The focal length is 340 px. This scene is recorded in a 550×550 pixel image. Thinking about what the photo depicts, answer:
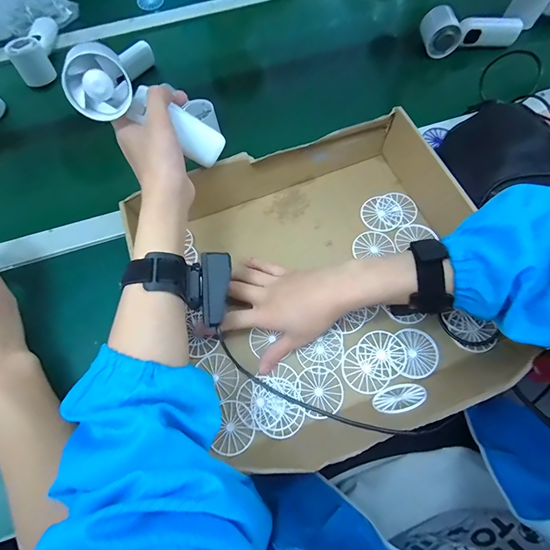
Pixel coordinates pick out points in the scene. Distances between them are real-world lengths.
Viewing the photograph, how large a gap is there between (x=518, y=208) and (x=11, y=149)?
71.7 centimetres

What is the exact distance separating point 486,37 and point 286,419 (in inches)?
26.52

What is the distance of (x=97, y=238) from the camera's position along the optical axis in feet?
1.49

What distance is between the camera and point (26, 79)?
57.3 centimetres

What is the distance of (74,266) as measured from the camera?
43.4cm

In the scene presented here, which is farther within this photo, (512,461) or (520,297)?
(512,461)

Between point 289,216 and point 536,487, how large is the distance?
36.6cm

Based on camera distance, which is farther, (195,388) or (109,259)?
(109,259)

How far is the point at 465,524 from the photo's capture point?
1.075 feet

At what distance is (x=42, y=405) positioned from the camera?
0.32 m

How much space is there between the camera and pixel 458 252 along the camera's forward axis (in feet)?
0.95

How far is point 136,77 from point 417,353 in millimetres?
637

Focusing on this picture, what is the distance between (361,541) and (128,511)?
218 mm

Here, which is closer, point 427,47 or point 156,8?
point 427,47

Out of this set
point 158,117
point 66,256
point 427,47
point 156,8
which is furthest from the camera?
point 156,8

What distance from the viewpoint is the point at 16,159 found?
553mm

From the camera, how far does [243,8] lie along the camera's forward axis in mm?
656

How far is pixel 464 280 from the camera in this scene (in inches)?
11.14

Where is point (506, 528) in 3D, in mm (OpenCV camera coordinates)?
(198, 217, 297)

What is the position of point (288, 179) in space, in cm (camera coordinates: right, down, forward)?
(1.8, -12.7, 44.7)

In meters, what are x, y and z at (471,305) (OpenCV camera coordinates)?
(0.164, 0.025, 0.287)

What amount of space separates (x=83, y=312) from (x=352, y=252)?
0.34m

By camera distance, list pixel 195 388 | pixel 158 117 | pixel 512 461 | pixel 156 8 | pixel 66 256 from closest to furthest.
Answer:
pixel 195 388, pixel 158 117, pixel 512 461, pixel 66 256, pixel 156 8
